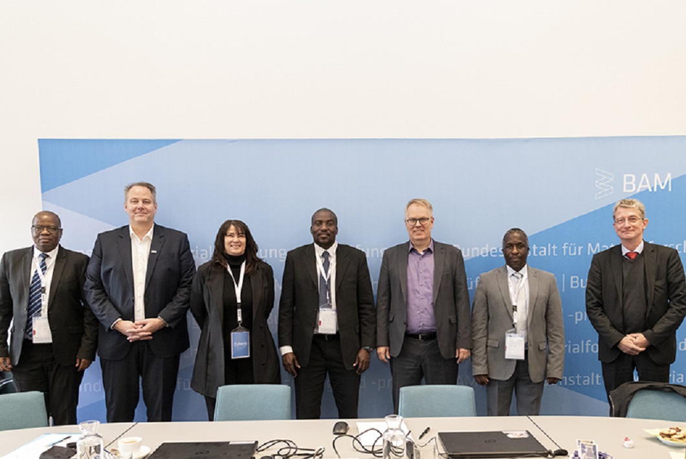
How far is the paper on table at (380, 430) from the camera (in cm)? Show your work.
Opposite edges: (358, 438), (409, 430)
True span ≈ 23.5 cm
Apparent span = √((409 - 358)² + (438 - 430)²) = 52 px
Focal length ≈ 540 px
Depth = focal length × true span / apparent span = 540 × 23.5 / 52 = 244.0 cm
